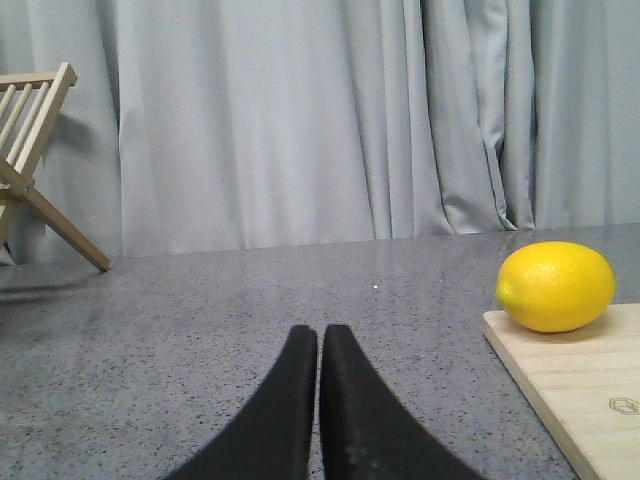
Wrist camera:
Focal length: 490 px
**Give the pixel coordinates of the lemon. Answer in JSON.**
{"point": [557, 286]}

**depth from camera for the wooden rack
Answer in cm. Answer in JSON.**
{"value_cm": 55.3}

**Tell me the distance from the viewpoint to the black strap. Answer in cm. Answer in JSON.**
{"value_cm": null}

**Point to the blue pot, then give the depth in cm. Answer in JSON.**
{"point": null, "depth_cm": null}

